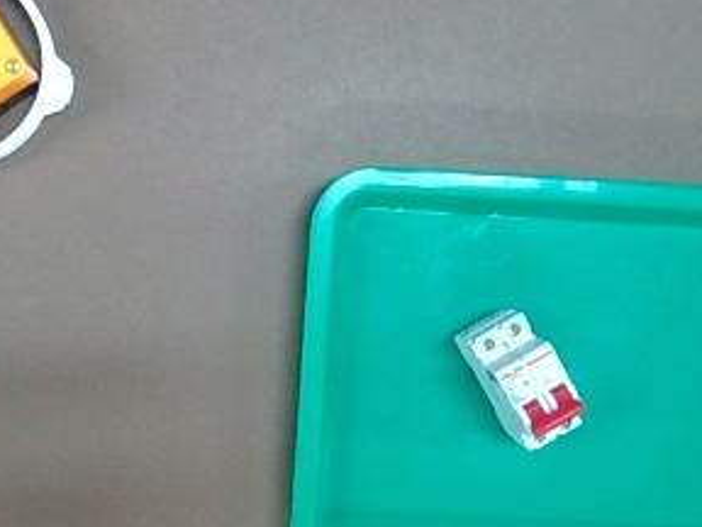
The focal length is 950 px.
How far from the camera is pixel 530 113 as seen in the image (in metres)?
0.604

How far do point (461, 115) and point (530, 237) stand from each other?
0.086 meters

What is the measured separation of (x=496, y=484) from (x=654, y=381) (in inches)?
4.65

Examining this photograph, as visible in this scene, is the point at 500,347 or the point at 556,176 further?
the point at 556,176

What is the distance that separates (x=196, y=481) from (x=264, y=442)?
50 mm

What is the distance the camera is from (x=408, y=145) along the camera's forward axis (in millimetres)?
594

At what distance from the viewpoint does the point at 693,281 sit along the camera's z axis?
24.52 inches

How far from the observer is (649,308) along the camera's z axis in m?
0.620

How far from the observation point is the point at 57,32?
1.830 feet

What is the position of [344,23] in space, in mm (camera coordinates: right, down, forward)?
(-6, -143, 584)

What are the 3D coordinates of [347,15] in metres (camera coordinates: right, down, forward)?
(-0.004, -0.148, 0.584)

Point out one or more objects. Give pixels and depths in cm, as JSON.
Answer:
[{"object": "green tray", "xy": [313, 381], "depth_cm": 56.6}]

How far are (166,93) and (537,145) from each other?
0.228m

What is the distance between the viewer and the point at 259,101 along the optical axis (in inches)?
22.80

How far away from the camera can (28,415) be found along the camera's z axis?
568 millimetres

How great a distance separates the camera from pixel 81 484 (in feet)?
1.890

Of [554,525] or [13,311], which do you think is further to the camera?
[554,525]
